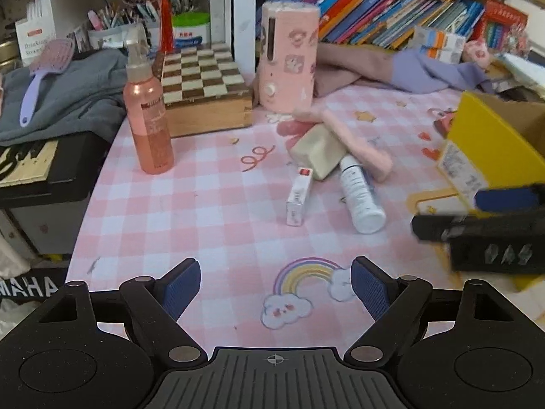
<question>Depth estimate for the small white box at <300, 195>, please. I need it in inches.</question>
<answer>11.7in</answer>
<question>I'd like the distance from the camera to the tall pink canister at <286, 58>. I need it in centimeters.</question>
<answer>41.2cm</answer>
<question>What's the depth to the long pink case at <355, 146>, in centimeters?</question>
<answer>32.9cm</answer>
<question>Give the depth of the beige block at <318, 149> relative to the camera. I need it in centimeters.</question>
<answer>33.6cm</answer>
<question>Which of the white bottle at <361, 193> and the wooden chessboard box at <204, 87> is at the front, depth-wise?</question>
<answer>the white bottle</answer>
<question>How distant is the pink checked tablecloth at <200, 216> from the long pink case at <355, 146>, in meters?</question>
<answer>0.180m</answer>
